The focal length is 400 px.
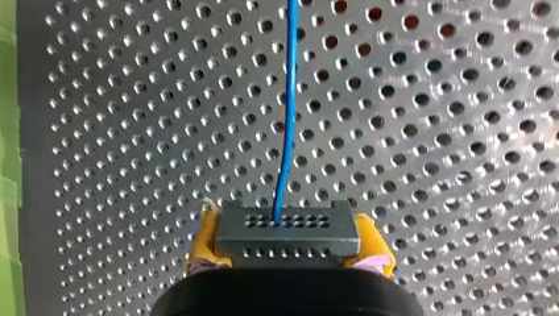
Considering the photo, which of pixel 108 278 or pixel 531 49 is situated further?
pixel 108 278

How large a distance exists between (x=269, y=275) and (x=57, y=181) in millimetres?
305

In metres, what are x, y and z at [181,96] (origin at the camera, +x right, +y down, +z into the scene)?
(-0.068, -0.049, 0.271)

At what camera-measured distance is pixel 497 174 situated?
0.241 meters

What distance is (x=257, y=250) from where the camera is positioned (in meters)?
0.114

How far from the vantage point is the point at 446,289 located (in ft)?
0.922

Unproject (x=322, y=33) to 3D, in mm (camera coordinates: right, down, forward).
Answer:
(24, -80, 233)

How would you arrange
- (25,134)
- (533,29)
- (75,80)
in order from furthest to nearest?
(25,134), (75,80), (533,29)

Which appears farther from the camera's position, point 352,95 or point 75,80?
point 75,80

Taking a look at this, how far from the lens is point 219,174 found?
0.946 ft

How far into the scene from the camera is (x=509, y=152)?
23.5 centimetres

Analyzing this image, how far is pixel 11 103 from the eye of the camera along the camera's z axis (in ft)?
1.014

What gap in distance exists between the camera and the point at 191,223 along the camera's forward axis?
0.313 meters

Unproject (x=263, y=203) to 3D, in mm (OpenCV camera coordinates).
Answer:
(-13, 25, 292)

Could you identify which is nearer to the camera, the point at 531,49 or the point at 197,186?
the point at 531,49

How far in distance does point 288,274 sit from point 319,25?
18.4cm

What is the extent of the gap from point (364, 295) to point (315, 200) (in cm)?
19.9

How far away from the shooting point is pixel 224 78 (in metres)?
0.262

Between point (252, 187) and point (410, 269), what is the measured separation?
0.126 metres

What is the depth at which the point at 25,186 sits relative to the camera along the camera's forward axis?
0.340 m

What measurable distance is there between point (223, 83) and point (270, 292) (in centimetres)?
20.4

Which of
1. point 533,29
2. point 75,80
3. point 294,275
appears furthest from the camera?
point 75,80

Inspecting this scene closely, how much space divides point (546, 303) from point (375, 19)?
0.220m
